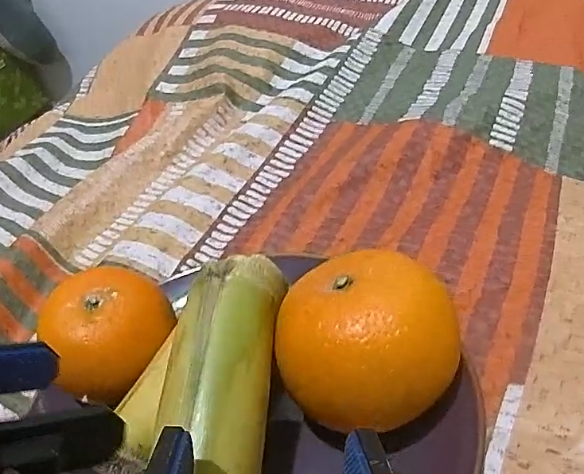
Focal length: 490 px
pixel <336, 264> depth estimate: 6.8 in.
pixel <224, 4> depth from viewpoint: 19.4 in.
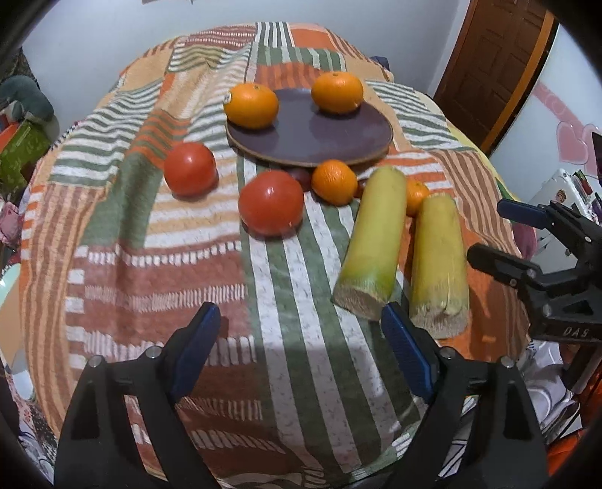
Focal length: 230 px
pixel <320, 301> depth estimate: 5.5 in.
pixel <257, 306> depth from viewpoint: 5.4 in.
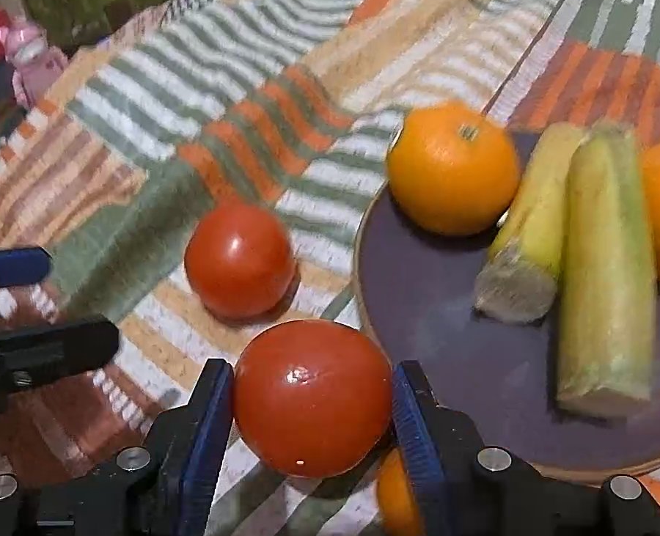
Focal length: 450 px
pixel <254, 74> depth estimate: 12.9 in.
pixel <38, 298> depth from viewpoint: 8.1 in.
